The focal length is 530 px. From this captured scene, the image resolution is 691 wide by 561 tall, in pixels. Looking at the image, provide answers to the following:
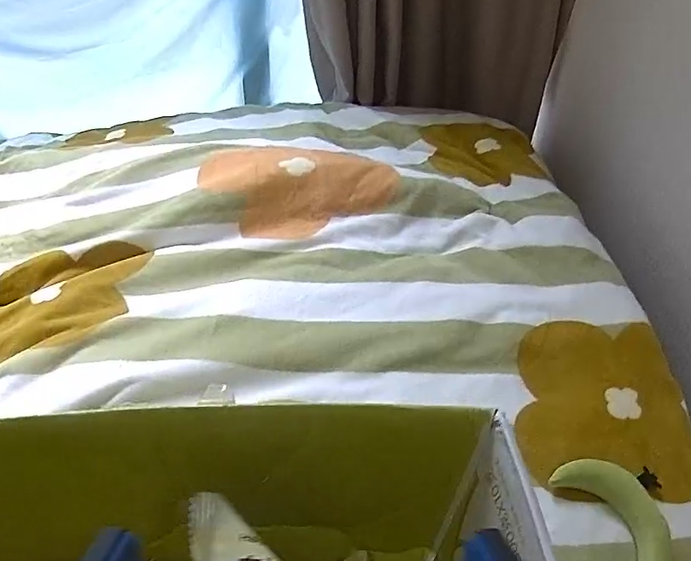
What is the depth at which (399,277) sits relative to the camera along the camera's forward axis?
66.2 centimetres

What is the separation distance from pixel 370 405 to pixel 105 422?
93mm

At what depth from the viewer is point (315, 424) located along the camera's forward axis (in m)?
0.174

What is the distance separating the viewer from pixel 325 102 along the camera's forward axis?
1189 millimetres

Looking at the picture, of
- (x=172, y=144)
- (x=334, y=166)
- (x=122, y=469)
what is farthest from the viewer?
(x=172, y=144)

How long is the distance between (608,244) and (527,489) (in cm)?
86.9

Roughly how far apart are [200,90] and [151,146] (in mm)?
428

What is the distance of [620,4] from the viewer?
761mm

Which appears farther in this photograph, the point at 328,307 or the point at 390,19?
the point at 390,19

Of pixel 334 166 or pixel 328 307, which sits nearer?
pixel 328 307

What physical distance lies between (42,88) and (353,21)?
75.2 centimetres

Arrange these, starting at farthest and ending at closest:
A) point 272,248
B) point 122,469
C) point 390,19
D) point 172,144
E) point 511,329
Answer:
point 390,19, point 172,144, point 272,248, point 511,329, point 122,469

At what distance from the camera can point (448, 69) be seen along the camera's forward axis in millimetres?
1155

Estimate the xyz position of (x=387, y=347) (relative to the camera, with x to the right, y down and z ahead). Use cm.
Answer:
(4.7, 7.3, 57.8)

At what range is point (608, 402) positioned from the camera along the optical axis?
20.54 inches

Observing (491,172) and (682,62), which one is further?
(491,172)

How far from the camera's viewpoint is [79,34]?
40.87 inches

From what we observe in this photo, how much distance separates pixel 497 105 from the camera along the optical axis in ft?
3.801

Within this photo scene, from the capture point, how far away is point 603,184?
0.905 m

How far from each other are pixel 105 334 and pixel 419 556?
46.2 cm

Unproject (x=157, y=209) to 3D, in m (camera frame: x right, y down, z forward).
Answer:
(-0.263, -0.110, 0.714)

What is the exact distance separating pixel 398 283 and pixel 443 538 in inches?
18.09

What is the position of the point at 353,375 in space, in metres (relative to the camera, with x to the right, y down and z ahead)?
(0.008, 0.100, 0.552)
